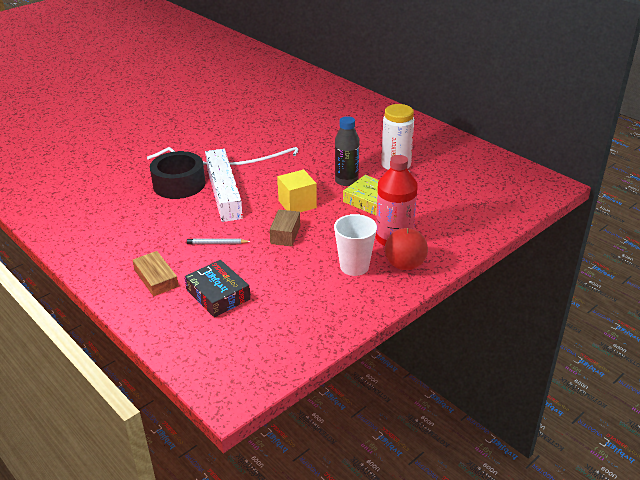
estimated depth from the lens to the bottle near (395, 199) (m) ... 1.27
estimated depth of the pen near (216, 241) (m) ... 1.34
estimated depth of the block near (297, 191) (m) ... 1.40
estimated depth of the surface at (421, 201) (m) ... 1.46
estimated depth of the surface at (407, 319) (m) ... 1.21
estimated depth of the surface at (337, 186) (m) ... 1.50
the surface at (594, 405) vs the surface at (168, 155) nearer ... surface at (168, 155)
